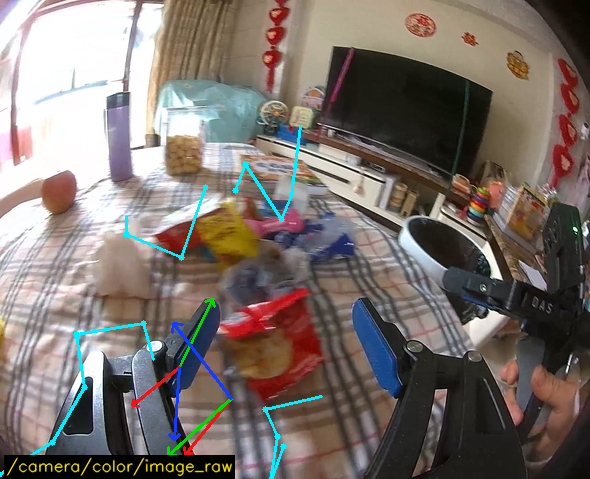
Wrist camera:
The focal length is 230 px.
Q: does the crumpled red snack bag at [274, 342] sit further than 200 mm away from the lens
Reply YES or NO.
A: NO
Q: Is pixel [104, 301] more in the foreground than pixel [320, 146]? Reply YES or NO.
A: YES
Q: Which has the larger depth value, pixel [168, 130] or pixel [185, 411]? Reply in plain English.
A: Of the pair pixel [168, 130] and pixel [185, 411], the one farther out is pixel [168, 130].
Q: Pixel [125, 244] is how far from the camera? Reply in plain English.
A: The photo places pixel [125, 244] at a depth of 173 mm.
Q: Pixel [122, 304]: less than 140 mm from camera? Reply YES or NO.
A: NO
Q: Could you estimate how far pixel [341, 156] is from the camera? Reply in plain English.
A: From the viewpoint of this photo, pixel [341, 156] is 1490 mm away.
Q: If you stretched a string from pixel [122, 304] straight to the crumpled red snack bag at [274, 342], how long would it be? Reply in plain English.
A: The straight-line distance between pixel [122, 304] and the crumpled red snack bag at [274, 342] is 157 mm.
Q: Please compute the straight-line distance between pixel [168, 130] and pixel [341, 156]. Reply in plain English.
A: Measured point to point, pixel [168, 130] and pixel [341, 156] are 1333 mm apart.
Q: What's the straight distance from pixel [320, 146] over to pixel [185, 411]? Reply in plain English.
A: The direct distance between pixel [320, 146] and pixel [185, 411] works out to 1697 mm.
